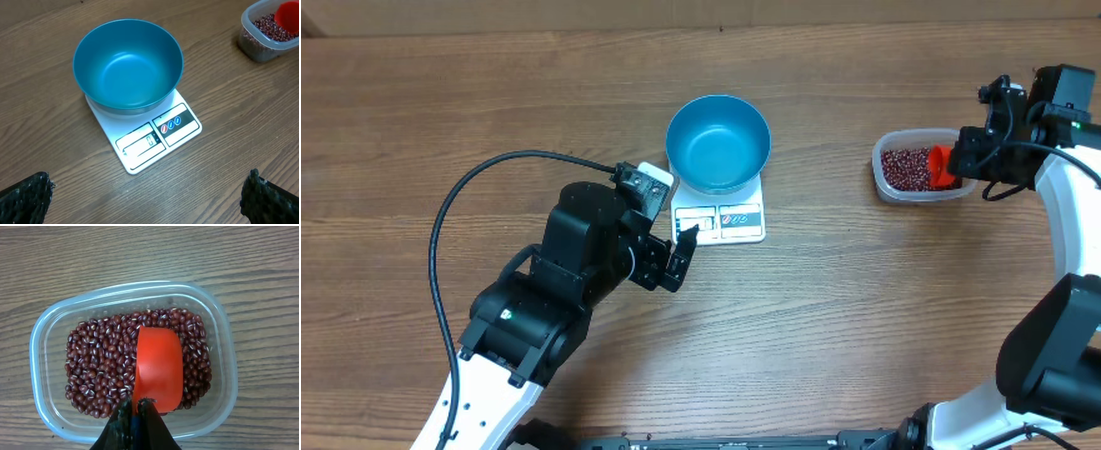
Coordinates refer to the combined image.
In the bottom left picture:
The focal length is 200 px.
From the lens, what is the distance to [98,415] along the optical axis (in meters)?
0.175

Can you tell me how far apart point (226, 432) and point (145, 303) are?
158 mm

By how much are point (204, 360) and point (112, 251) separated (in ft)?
0.529

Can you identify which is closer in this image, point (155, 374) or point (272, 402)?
point (155, 374)

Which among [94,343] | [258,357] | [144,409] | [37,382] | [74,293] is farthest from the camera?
[74,293]

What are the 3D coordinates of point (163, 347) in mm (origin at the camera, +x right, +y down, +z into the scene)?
(9, 6, 131)

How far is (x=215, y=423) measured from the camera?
0.471 ft

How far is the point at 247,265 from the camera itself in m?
0.214

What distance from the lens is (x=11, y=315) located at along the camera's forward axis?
24.9 centimetres

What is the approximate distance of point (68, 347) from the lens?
19.6cm

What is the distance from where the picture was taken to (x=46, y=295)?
243 millimetres

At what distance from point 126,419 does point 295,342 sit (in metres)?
0.205

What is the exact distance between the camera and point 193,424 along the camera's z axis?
0.490ft

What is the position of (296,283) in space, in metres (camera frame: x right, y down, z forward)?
(0.148, -0.055, 0.208)

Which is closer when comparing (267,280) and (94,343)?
(94,343)

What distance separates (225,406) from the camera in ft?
0.470

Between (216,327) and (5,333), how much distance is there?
0.252m
